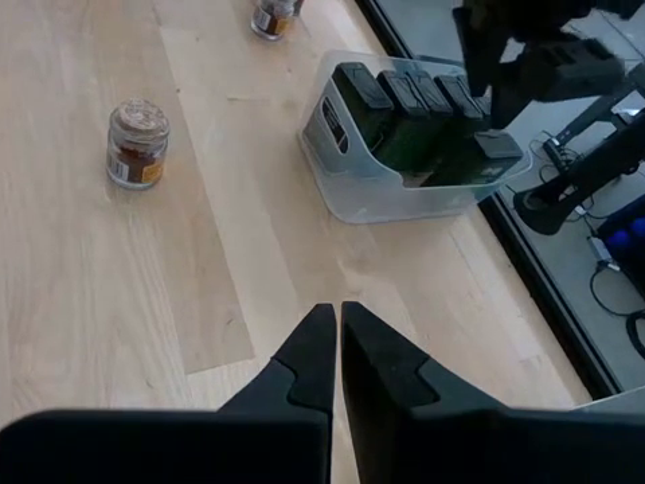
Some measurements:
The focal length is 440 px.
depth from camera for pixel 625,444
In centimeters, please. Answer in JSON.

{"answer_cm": 3.7}

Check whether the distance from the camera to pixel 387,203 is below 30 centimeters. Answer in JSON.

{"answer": false}

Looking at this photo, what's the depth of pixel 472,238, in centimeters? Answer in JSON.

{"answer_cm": 46.2}

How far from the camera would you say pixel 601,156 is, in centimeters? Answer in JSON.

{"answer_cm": 199.0}

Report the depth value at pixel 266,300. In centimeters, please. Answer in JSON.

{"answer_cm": 32.1}

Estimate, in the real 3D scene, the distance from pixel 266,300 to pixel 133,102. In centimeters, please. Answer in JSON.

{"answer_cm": 16.7}

